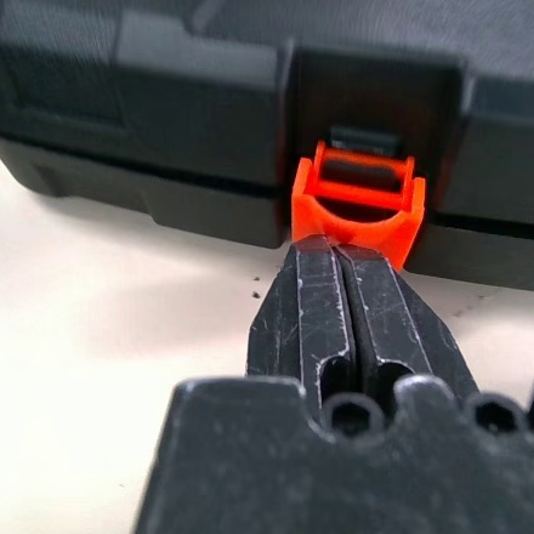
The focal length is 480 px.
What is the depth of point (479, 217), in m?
0.11
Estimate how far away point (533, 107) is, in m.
0.09
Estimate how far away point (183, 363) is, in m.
0.12
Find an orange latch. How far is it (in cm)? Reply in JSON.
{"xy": [391, 236], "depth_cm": 10.1}
